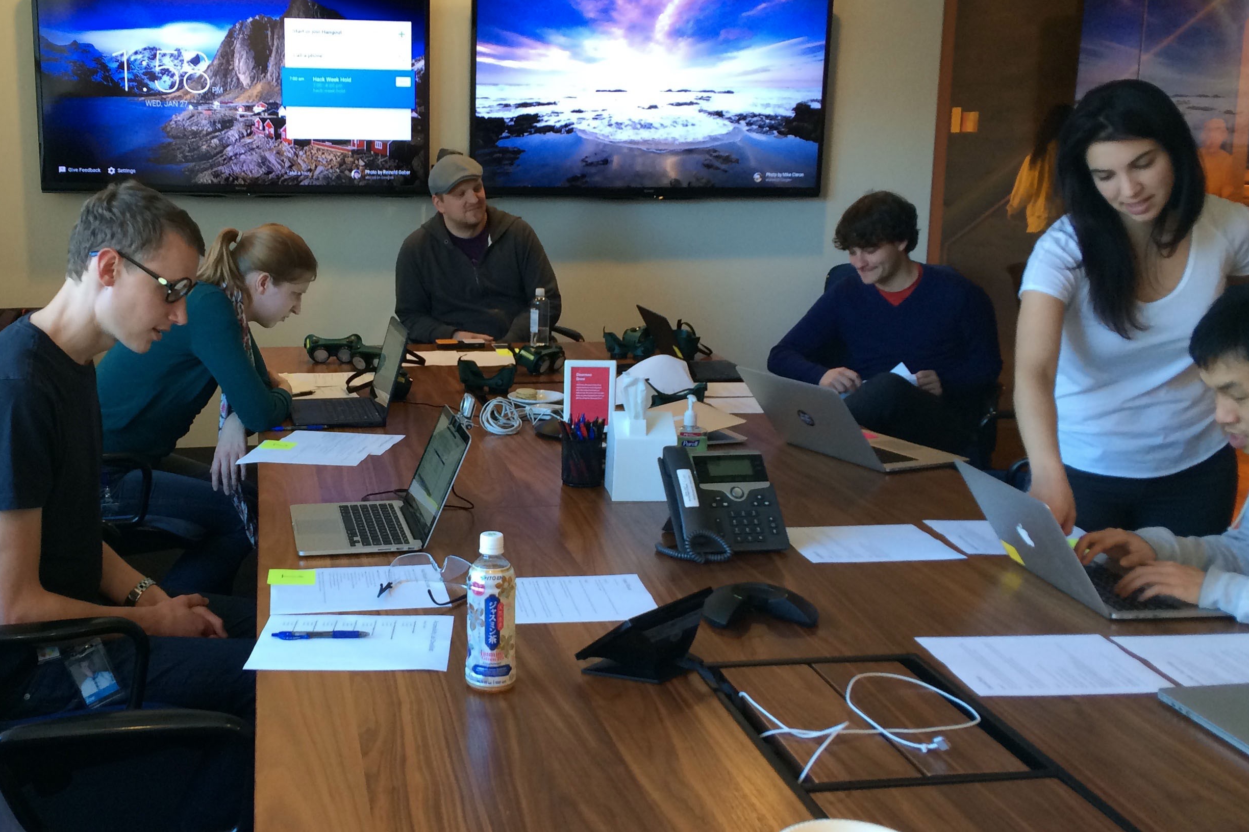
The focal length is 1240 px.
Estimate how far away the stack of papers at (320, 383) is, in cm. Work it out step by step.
Opposite edges: (280, 377), (352, 375)
Real span ≈ 21.7 cm
Span in the image = √((352 - 280)² + (377 - 375)²) = 72 px
Depth = focal length · real span / span in the image = 1240 · 21.7 / 72 = 373.7 cm
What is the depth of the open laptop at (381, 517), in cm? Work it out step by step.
Opposite edges: (296, 549), (470, 439)
Real span ≈ 37.5 cm
Span in the image = √((470 - 296)² + (549 - 439)²) = 206 px
Depth = focal length · real span / span in the image = 1240 · 37.5 / 206 = 225.7 cm
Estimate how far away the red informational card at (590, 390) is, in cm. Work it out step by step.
Opposite edges: (589, 360), (589, 421)
Real span ≈ 13.6 cm
Span in the image = 421 - 360 = 61 px
Depth = focal length · real span / span in the image = 1240 · 13.6 / 61 = 276.5 cm
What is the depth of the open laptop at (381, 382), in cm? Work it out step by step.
Opposite edges: (294, 425), (406, 334)
Real span ≈ 39.3 cm
Span in the image = √((406 - 294)² + (425 - 334)²) = 144 px
Depth = focal length · real span / span in the image = 1240 · 39.3 / 144 = 338.4 cm
